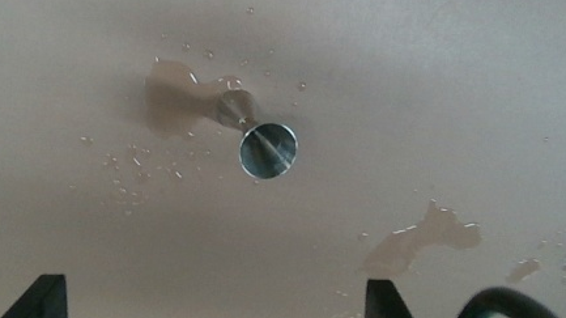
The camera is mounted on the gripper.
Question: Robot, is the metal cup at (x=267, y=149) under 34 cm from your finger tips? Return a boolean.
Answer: true

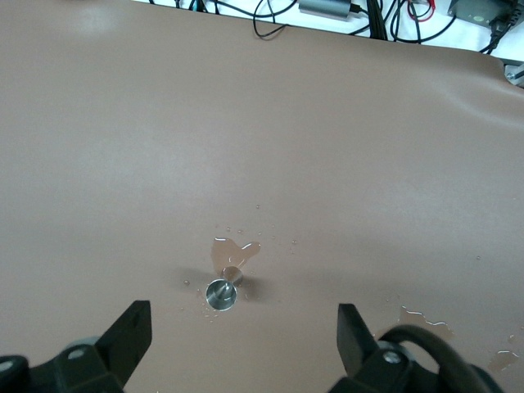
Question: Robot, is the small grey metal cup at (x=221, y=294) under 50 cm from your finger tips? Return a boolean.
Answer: true

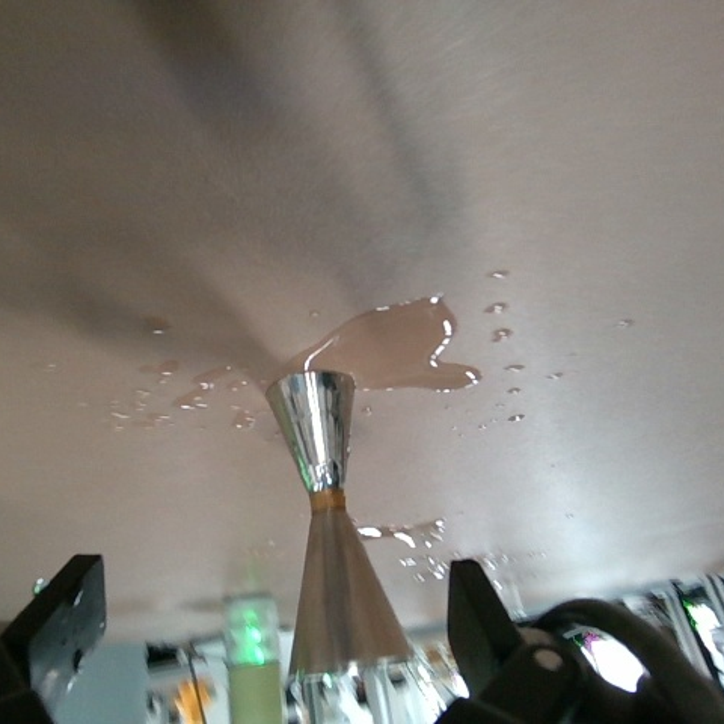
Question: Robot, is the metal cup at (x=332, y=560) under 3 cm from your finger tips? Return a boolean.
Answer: false

